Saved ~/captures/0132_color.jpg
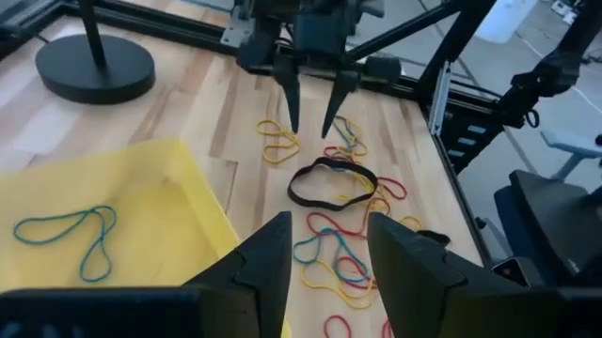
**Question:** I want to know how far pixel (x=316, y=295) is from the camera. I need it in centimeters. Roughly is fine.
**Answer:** About 34 centimeters

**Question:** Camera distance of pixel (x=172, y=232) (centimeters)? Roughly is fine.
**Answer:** About 34 centimeters

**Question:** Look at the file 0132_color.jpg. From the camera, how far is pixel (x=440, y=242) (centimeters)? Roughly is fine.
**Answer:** About 41 centimeters

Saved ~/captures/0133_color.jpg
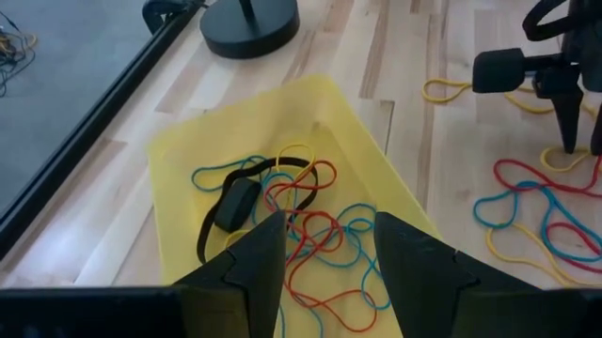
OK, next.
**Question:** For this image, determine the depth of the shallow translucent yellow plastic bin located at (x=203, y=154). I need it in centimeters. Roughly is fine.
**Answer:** About 33 centimeters

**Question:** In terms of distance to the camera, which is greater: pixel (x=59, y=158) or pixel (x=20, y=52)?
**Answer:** Pixel (x=20, y=52)

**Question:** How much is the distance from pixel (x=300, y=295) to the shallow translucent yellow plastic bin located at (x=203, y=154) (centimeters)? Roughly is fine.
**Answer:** About 18 centimeters

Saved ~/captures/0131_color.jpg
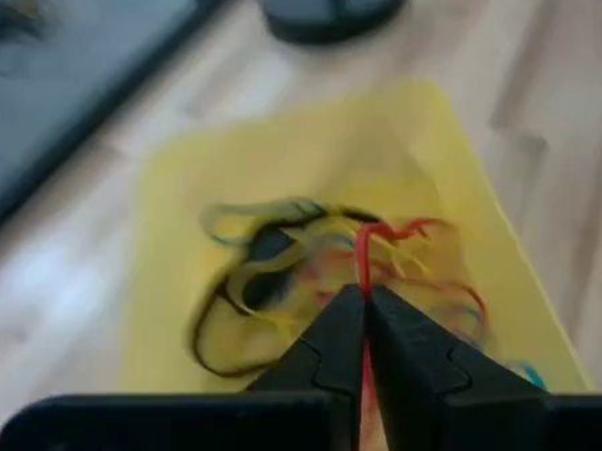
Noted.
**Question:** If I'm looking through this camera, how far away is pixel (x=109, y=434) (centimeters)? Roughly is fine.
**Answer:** About 4 centimeters

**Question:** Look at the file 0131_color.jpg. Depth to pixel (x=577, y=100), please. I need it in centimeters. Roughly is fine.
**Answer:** About 31 centimeters

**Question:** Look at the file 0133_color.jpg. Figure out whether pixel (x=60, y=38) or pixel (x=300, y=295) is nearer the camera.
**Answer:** Pixel (x=300, y=295)

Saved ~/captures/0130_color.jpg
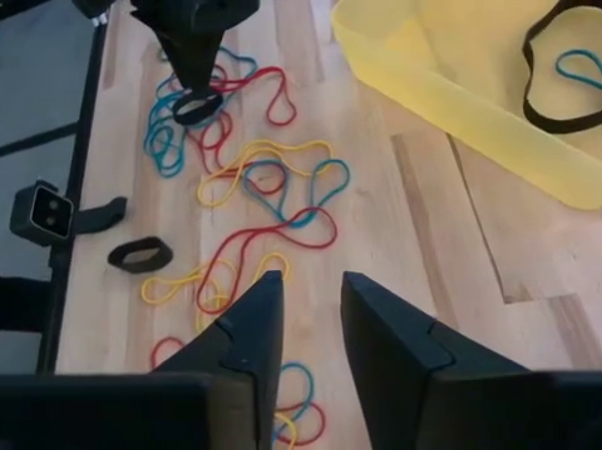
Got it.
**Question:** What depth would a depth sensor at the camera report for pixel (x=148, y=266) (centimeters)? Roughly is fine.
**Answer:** About 35 centimeters

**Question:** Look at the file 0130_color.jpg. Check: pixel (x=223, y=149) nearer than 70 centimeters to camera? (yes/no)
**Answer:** Yes

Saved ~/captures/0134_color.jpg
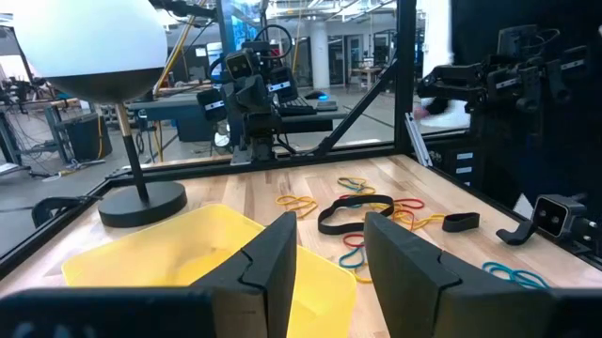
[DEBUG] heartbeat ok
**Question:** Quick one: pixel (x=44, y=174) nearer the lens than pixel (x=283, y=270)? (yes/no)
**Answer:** No

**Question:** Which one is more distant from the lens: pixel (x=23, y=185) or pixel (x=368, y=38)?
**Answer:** Pixel (x=368, y=38)

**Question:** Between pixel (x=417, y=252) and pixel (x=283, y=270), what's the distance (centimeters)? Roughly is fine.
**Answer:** About 3 centimeters

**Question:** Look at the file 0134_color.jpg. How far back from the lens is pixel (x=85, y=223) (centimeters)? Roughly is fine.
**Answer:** About 52 centimeters

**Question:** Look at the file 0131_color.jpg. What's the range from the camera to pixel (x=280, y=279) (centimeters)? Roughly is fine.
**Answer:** About 26 centimeters

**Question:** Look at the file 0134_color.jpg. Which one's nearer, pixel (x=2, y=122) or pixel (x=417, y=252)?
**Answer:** Pixel (x=417, y=252)

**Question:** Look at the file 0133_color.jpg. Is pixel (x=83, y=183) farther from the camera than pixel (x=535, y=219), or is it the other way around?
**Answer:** Pixel (x=83, y=183)

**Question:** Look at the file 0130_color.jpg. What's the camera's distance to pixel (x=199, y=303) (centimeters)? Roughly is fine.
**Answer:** About 33 centimeters

